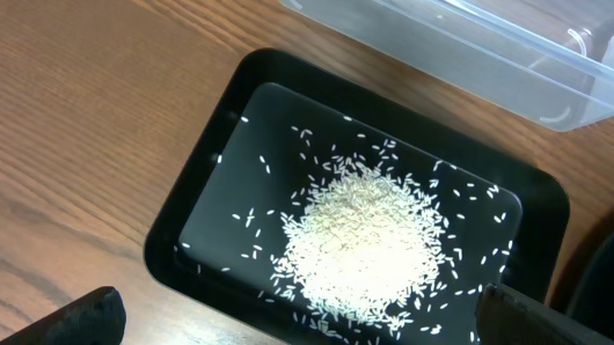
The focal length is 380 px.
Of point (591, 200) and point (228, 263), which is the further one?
point (591, 200)

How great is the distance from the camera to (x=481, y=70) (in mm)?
292

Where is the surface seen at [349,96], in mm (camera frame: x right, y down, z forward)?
(33, -60, 300)

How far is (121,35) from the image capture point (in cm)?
31.7

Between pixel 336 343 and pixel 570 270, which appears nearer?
pixel 336 343

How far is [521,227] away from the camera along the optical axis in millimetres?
312

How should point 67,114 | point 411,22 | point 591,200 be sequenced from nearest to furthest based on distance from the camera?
point 411,22
point 67,114
point 591,200

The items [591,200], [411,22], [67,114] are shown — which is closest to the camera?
[411,22]

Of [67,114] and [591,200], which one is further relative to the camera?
[591,200]

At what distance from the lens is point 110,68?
0.311 meters

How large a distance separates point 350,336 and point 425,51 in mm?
231

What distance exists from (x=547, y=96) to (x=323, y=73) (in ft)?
0.568

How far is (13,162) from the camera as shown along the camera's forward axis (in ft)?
0.950

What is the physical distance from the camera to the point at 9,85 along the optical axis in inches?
11.86

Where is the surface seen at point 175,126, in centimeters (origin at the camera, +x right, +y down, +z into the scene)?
(-10.8, -3.7, 30.6)

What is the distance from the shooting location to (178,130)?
306 millimetres

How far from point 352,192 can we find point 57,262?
0.232 meters

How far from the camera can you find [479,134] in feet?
1.083

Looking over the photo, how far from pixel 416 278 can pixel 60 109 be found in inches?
12.47

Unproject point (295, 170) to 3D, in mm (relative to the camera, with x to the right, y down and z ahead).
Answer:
(-9, -1, 306)

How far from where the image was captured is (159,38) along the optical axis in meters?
0.320

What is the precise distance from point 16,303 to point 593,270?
1.463ft

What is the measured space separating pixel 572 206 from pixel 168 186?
1.117 ft
